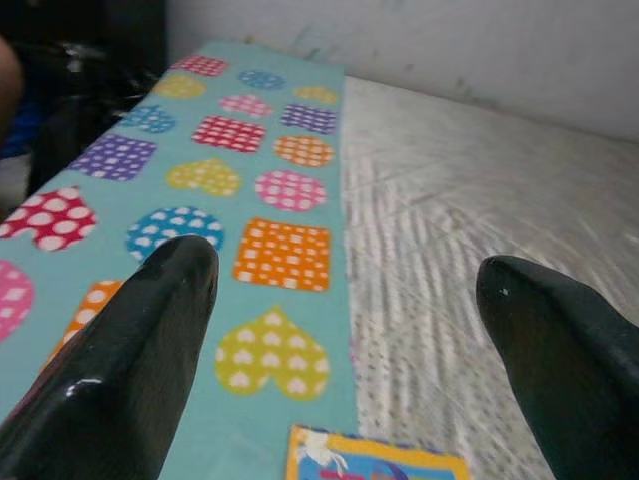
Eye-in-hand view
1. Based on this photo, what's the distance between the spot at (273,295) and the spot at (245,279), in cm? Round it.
approx. 4 centimeters
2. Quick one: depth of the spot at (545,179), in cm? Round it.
approx. 99 centimeters
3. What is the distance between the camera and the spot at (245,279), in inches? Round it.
approx. 21 inches
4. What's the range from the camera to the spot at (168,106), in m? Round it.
approx. 0.86 meters
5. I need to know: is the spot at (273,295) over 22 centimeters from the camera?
yes
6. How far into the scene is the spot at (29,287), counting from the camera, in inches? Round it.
approx. 18 inches
